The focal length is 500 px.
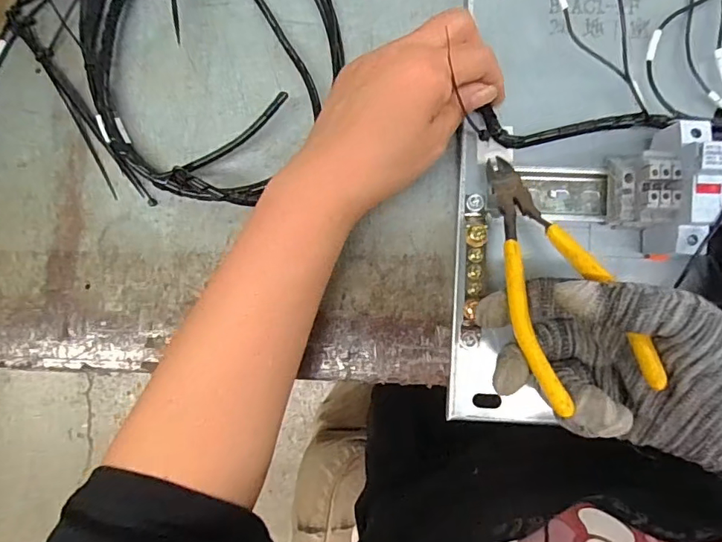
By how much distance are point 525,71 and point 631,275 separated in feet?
0.510

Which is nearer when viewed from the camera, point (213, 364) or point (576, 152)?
point (213, 364)

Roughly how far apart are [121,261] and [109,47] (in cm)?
15.5

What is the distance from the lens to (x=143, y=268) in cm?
36.5

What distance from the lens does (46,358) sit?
0.371 meters

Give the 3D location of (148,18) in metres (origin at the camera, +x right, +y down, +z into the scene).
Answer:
(-0.154, -0.184, 0.367)

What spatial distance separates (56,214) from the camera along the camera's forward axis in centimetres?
37.1

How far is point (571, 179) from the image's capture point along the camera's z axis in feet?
1.082

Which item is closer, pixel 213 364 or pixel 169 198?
pixel 213 364

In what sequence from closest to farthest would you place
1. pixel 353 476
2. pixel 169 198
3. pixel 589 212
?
pixel 589 212, pixel 169 198, pixel 353 476

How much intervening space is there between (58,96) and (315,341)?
260 mm

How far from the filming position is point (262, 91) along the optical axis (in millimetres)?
362

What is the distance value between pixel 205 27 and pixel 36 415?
101.9 centimetres

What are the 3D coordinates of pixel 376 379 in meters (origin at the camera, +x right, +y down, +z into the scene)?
(0.011, 0.077, 0.352)

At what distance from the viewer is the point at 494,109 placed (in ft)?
1.083

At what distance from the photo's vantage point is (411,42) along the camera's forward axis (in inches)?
10.91

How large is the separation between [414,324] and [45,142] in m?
0.299

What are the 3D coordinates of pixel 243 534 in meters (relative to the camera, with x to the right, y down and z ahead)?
(-0.063, 0.142, 0.270)

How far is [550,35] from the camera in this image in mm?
335

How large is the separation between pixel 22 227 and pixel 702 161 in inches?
17.60

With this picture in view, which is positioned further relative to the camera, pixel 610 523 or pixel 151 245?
pixel 151 245

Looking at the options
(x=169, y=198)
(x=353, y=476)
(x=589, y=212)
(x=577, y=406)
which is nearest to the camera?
(x=577, y=406)

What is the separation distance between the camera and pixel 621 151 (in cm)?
32.5
